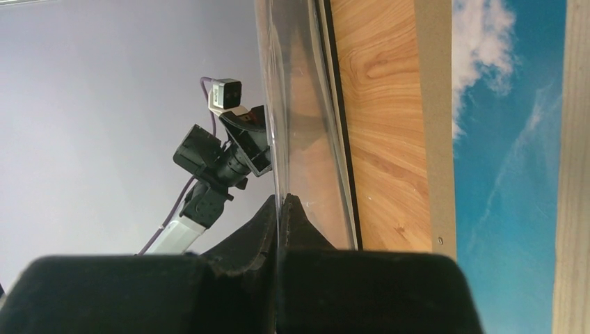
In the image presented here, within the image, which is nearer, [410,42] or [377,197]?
[410,42]

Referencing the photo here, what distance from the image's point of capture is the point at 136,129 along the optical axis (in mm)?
833

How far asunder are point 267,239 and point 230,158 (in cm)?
40.4

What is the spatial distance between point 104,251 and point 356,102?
90.1 centimetres

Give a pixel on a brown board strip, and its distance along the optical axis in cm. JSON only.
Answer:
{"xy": [435, 104], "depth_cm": 19.1}

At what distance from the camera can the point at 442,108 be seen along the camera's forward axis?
184 mm

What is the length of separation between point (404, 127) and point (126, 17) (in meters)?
0.829

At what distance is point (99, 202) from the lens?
2.808 ft

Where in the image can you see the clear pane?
(296, 104)

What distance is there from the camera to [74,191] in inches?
32.97

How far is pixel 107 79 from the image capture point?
79.6 centimetres

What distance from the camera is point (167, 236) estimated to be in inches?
20.81

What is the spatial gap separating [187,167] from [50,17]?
63.1 centimetres

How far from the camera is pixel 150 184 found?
34.24 inches

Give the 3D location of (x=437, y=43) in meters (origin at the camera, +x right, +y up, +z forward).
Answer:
(0.087, 0.072, 0.175)

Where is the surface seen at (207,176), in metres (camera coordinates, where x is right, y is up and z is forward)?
(-0.139, -0.019, 0.494)

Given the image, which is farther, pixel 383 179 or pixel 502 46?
pixel 383 179

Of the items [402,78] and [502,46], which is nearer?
[502,46]

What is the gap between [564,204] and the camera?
0.395 feet
